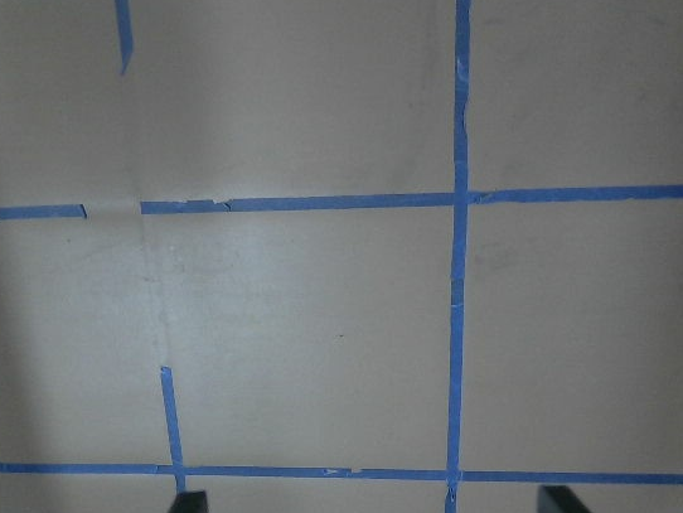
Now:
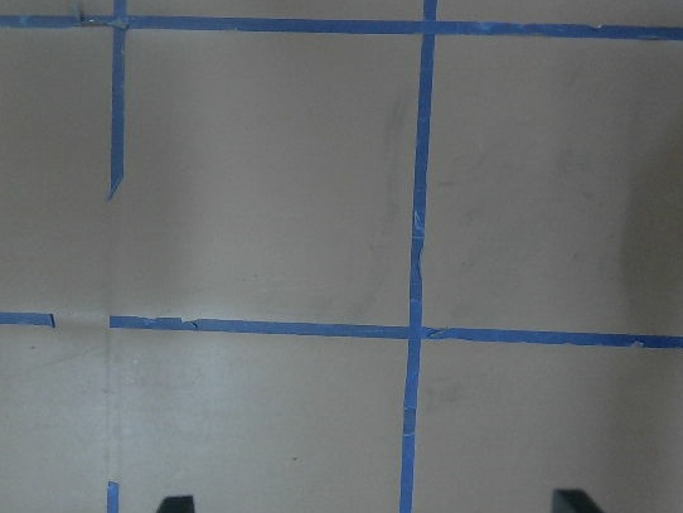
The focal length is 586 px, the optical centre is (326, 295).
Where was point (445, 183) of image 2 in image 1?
[491, 23]
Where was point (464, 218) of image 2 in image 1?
[514, 63]
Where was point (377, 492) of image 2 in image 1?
[426, 363]
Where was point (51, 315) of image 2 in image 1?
[81, 206]
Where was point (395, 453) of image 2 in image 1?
[443, 324]
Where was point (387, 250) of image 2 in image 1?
[427, 107]
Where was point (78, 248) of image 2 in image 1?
[98, 133]
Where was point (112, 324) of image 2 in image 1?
[144, 211]
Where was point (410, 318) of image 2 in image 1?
[455, 182]
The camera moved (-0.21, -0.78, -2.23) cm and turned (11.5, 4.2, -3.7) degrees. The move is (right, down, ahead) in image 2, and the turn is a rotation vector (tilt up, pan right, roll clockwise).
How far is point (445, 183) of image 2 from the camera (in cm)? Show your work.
Same point in image 1: (491, 23)
Lens distortion: small
With the camera's turn undone = (491, 23) rotated by (-11.5, -4.2, 3.7) degrees = (448, 167)
Shift in y = 167 - 183 = -16 px
Pixels from centre = 167 - 295 = -128 px
Depth = (focal length · move down - pixels from centre · move ahead) / shift = (586 · (-0.78) - (-128) · (-2.23)) / (-16) = (-457.08 - 285.44) / (-16) = -742.52 / (-16) = 46.4 cm
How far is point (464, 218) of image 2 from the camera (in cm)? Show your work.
Same point in image 1: (514, 63)
Lens distortion: small
With the camera's turn undone = (514, 63) rotated by (-11.5, -4.2, 3.7) degrees = (469, 204)
Shift in y = 204 - 218 = -14 px
Pixels from centre = 204 - 295 = -91 px
Depth = (focal length · move down - pixels from centre · move ahead) / shift = (586 · (-0.78) - (-91) · (-2.23)) / (-14) = (-457.08 - 202.93) / (-14) = -660.01 / (-14) = 47.1 cm
